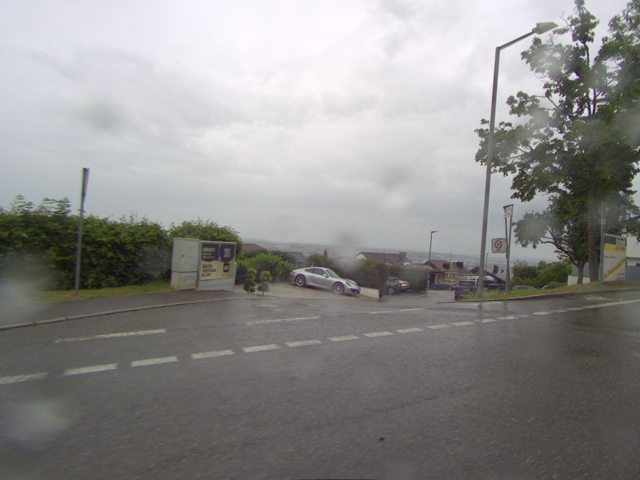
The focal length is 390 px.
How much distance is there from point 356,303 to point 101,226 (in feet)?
26.4

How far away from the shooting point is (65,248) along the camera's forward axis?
11507mm

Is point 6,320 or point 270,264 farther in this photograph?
point 270,264

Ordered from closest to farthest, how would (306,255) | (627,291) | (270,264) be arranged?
1. (627,291)
2. (270,264)
3. (306,255)

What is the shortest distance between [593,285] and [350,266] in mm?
15187

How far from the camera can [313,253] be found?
1072 inches

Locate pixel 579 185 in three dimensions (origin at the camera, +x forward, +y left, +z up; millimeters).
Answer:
(16417, -11151, 2245)

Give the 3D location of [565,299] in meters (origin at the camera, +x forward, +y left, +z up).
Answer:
(10.79, -6.94, -1.60)

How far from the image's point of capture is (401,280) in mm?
38277

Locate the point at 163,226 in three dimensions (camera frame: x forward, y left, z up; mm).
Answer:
(13785, 5344, 437)

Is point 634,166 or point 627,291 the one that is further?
point 634,166

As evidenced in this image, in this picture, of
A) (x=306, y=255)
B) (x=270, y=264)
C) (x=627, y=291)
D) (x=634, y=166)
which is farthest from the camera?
(x=306, y=255)

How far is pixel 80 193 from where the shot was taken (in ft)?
31.0

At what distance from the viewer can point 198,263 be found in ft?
41.4

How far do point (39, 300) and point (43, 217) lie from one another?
3781 millimetres

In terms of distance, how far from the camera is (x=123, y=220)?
13.0m

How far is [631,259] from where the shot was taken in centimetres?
4008

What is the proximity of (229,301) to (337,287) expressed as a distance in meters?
12.8

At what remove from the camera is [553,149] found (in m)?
15.6

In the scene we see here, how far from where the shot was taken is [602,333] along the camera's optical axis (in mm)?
6691

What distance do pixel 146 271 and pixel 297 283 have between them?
36.4 ft

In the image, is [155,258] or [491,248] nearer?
[155,258]

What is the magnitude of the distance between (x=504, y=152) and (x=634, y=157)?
20.6 feet
